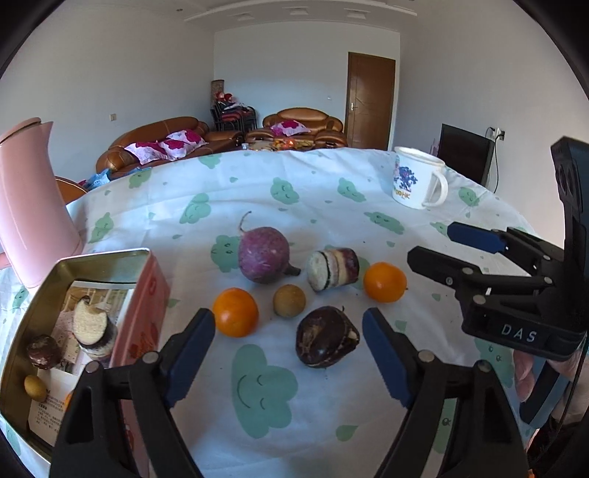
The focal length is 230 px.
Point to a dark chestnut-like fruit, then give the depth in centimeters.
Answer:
(327, 336), 13.0 centimeters

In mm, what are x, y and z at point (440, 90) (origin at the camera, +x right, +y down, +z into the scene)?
(1876, -1997, 1751)

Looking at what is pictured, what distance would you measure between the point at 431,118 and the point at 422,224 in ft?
9.88

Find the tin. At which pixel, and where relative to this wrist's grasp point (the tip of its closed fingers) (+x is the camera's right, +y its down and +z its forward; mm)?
[107, 258], offset (-179, -28, 39)

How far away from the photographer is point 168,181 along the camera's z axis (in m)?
0.33

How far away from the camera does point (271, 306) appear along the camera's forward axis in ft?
0.61

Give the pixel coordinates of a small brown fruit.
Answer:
(289, 300)

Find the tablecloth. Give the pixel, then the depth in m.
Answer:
[331, 198], 0.365 m

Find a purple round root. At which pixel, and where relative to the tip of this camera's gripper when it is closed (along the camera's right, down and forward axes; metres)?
[264, 254], offset (-0.019, -0.032, 0.051)

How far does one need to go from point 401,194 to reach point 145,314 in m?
0.41

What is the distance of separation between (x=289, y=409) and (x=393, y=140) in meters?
4.59

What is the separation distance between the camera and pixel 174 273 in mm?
216

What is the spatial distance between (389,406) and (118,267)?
0.26 meters

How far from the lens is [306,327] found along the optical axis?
0.14 m

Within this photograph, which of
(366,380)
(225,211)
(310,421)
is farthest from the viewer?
(225,211)

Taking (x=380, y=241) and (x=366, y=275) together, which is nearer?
(x=366, y=275)

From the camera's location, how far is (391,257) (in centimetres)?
23.9

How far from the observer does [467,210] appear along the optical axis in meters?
0.33

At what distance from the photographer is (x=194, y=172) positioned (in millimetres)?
343

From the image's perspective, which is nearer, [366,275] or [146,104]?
[366,275]

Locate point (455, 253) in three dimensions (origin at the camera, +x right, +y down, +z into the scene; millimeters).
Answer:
(232, 3, 250)

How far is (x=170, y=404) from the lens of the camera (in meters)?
0.06
